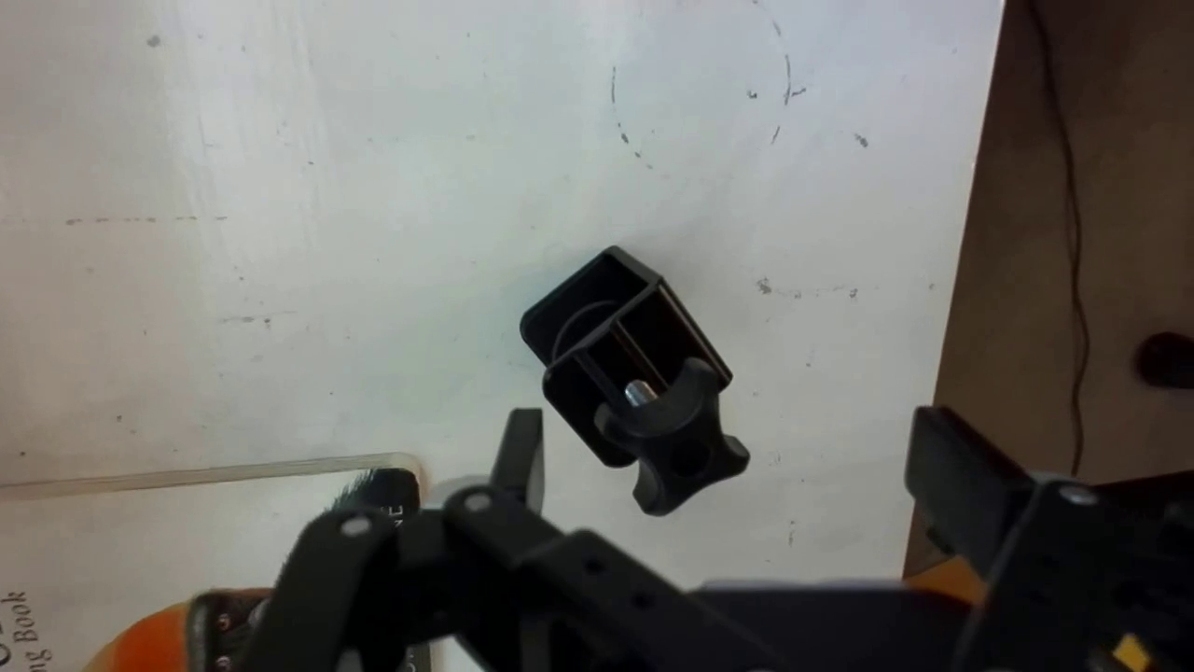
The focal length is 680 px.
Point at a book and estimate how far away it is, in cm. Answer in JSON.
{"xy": [234, 522], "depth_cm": 27.3}
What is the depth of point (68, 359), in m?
0.250
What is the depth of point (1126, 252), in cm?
146.7
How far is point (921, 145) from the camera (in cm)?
29.4
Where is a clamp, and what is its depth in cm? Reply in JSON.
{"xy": [633, 360], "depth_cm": 21.8}
